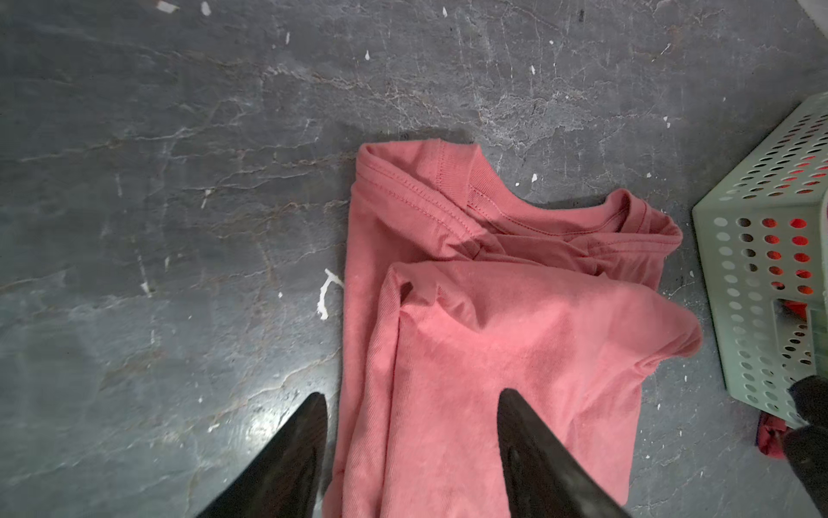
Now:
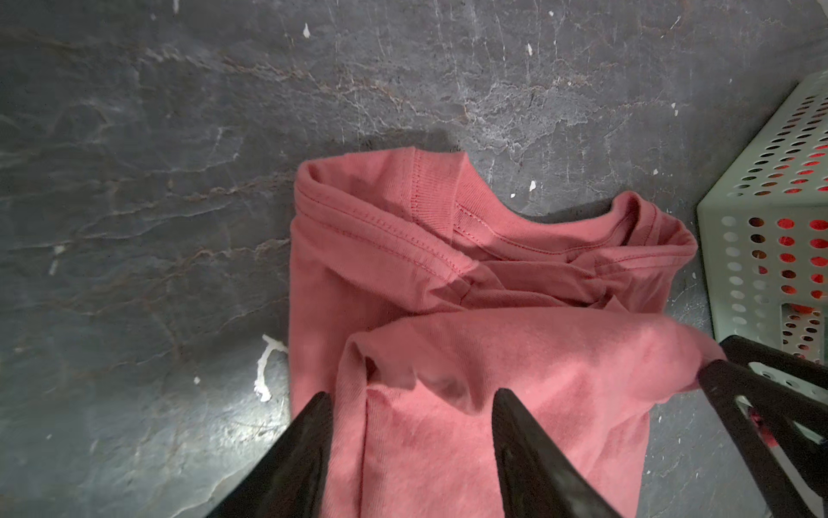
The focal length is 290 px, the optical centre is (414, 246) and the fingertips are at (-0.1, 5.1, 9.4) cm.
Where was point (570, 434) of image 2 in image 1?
[557, 366]
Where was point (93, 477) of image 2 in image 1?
[212, 351]
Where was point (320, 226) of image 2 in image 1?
[373, 186]
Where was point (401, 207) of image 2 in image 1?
[429, 181]
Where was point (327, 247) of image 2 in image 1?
[377, 202]
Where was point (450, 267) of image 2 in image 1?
[464, 229]
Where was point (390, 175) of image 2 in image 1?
[422, 158]
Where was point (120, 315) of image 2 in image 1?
[238, 241]
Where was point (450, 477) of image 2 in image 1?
[459, 390]
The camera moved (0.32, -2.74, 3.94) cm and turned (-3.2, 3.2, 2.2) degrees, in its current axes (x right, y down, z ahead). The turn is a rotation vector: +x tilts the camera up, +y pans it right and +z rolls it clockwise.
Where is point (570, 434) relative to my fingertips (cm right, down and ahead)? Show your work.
In image 1: (557, 366)
Lens distortion: small
Corrected for the turn = (557, 366) rotated by (3.2, -3.2, -2.2) degrees = (539, 340)
Shift in y = 340 − 434 = -94 px
Pixels from centre = 340 − 246 = 94 px
Depth = (focal length × move down − pixels from centre × move ahead) ÷ shift = (290 × (-2.74) − 94 × 3.94) ÷ (-94) = (-794.6 − 370.36) ÷ (-94) = -1164.96 ÷ (-94) = 12.4 cm
Right of the camera ≈ 6.7 cm
Down from the camera ≈ 7.5 cm
Offset = (right, down, depth) − fingertips = (6.7, 7.5, 12.4) − (-0.1, 5.1, 9.4) = (6.8, 2.4, 3.0) cm
If I closed now, would that point be between the fingertips? no
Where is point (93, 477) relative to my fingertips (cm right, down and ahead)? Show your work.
In image 1: (212, 351)
Lens distortion: small
Corrected for the turn = (212, 351) rotated by (3.2, -3.2, -2.2) degrees = (195, 345)
Shift in y = 345 − 477 = -132 px
Pixels from centre = 345 − 246 = 99 px
Depth = (focal length × move down − pixels from centre × move ahead) ÷ shift = (290 × (-2.74) − 99 × 3.94) ÷ (-132) = (-794.6 − 390.06) ÷ (-132) = -1184.66 ÷ (-132) = 9.0 cm
Right of the camera ≈ -10.0 cm
Down from the camera ≈ 6.7 cm
Offset = (right, down, depth) − fingertips = (-10.0, 6.7, 9.0) − (-0.1, 5.1, 9.4) = (-9.9, 1.6, -0.4) cm
If I closed now, would that point be between the fingertips? no
